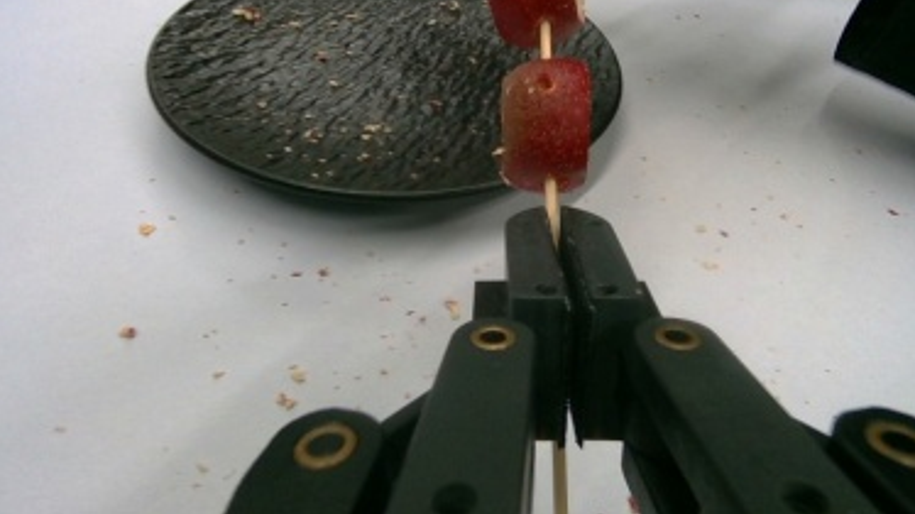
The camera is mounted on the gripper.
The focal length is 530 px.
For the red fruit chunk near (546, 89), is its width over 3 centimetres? no
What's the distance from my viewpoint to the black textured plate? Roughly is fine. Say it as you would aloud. twenty-five centimetres
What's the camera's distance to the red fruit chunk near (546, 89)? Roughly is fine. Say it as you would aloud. ten centimetres
